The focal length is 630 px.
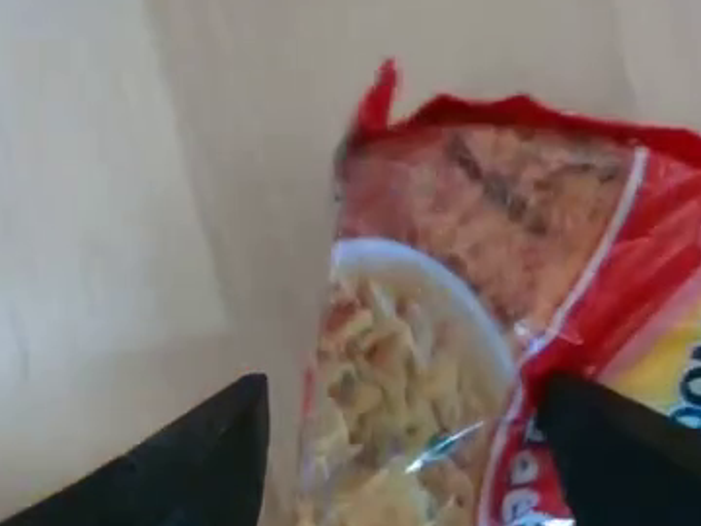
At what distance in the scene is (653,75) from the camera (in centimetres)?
11.6

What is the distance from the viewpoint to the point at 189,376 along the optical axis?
0.146 m

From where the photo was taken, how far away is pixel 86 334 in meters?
0.152

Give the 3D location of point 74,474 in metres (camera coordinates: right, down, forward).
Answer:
(-0.069, 0.053, 0.156)

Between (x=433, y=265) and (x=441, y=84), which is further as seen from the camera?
(x=441, y=84)

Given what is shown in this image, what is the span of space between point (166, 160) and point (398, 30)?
5.7 cm

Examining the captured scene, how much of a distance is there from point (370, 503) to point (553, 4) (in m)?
0.096

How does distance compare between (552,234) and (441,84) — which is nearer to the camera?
(552,234)

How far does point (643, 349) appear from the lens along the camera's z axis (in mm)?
95

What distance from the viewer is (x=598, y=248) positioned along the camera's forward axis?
0.306ft

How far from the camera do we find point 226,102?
0.450 feet

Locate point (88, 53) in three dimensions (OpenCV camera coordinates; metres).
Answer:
(-0.058, -0.046, 0.144)

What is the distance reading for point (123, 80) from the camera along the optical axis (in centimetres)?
14.2

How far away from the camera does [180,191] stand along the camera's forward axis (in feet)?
0.465

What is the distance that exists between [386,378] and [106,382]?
8.3 cm

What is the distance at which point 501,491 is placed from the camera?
0.099m

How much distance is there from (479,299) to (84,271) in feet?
0.322

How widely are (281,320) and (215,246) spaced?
0.072ft

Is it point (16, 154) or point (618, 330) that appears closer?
point (618, 330)

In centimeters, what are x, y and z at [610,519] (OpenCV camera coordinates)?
(3.6, 3.6, 8.6)

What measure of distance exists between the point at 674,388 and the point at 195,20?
11.6 centimetres
